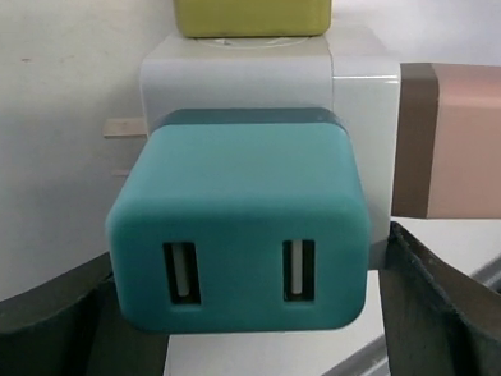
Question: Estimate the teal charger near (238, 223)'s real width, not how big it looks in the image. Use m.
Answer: 0.042 m

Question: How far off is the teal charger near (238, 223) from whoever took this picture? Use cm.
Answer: 7.9 cm

